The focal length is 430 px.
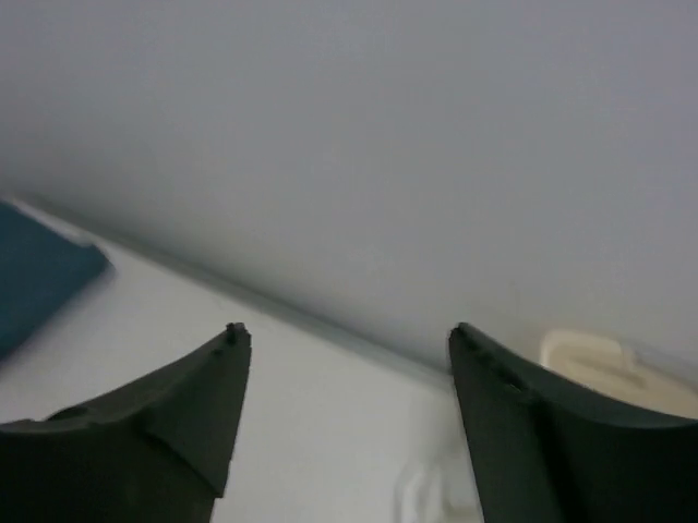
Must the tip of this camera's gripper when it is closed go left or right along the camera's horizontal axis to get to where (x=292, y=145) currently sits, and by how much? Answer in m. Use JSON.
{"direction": "left", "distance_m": 0.074}

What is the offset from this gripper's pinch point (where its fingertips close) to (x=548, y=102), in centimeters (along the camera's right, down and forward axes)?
(18.0, -17.1, 24.2)

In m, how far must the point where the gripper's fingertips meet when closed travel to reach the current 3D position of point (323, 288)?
0.544

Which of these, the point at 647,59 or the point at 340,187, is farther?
the point at 340,187

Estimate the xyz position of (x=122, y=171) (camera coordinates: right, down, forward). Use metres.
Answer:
(-0.365, -0.146, 0.671)

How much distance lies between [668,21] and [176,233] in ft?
2.260

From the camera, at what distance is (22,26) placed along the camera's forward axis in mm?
553

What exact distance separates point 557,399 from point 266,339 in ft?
2.065

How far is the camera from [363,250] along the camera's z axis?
1.987 feet

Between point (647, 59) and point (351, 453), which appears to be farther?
point (351, 453)

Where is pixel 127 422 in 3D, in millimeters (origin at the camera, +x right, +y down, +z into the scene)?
(-36, 25, 68)

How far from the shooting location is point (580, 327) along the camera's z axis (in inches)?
22.27

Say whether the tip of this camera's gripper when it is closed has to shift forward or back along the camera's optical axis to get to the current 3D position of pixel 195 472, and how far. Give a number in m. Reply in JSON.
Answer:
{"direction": "back", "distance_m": 0.053}

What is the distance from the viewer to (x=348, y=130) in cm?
48.8

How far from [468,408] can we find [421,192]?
409mm

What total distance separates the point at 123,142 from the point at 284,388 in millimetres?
434

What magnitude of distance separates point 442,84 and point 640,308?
1.190 ft

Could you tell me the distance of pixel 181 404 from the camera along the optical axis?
8.9 centimetres

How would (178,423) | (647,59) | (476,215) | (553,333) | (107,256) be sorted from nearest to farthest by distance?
(178,423) → (647,59) → (476,215) → (553,333) → (107,256)

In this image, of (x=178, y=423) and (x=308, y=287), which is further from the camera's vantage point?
(x=308, y=287)

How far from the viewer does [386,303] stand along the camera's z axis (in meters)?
0.662

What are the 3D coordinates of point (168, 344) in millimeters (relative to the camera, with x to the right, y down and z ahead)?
(-278, 120, 638)

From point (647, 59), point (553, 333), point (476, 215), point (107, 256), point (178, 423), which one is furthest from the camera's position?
point (107, 256)

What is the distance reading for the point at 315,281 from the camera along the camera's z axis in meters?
0.686

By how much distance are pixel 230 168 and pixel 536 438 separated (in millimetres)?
574

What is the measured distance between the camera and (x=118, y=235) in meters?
0.762

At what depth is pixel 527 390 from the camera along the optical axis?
86 mm
